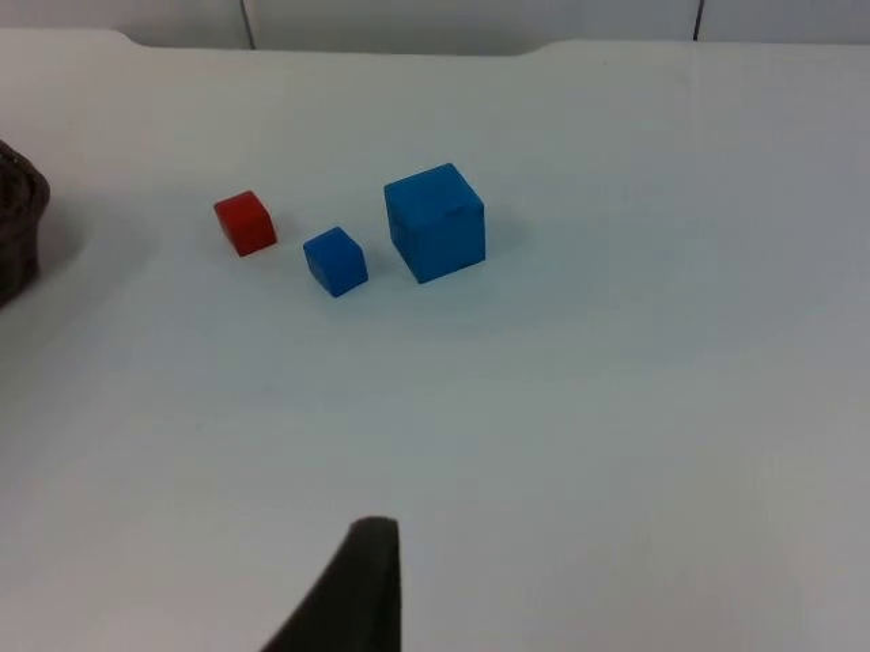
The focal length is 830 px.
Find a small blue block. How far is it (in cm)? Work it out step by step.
Position in the image: (335, 261)
Edge pixels: (322, 233), (351, 290)
Size in pixels = √((351 - 322)² + (290 - 233)²) = 64 px
Physical size ≈ 4.1 cm
Distance = focal length × physical size / size in pixels = 830 × 4.1 / 64 = 53.2 cm
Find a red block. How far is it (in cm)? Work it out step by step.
Position in the image: (244, 224)
Edge pixels: (234, 196), (258, 251)
Size in pixels = √((258 - 234)² + (251 - 196)²) = 60 px
Physical size ≈ 4.0 cm
Distance = focal length × physical size / size in pixels = 830 × 4.0 / 60 = 55.3 cm
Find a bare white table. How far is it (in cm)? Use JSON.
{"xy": [611, 436], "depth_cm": 45.9}
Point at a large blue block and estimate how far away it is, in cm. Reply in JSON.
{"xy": [437, 222], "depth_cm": 51.3}
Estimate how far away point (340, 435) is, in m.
0.472
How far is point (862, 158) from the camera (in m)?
0.599
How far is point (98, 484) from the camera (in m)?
0.462
